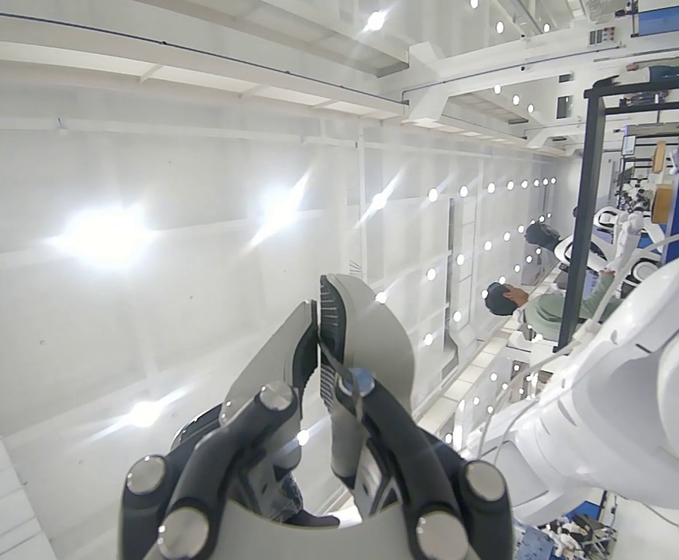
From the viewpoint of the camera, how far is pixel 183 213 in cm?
320.9

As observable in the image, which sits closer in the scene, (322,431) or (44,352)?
(44,352)

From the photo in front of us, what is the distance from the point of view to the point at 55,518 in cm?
256.0

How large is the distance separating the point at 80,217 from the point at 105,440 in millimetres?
2008

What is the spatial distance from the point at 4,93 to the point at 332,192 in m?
3.29

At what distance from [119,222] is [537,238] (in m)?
3.62

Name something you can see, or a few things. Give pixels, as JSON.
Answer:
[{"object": "thin zip tie", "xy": [338, 364]}]

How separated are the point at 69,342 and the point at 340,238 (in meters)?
3.22

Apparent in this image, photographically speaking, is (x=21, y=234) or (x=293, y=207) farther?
(x=293, y=207)

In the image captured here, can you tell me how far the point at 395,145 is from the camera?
17.515ft

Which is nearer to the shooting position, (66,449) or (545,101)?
(66,449)

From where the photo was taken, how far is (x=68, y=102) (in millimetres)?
2564

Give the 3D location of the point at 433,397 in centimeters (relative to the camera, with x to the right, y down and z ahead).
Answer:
(182.0, 221.5, 664.6)

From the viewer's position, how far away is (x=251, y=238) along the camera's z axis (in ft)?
12.13

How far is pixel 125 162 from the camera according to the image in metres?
2.86

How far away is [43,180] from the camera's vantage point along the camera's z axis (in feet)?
8.09

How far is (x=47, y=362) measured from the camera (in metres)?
2.68

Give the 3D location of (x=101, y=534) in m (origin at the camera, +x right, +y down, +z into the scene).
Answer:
(-2.214, 2.395, 2.807)
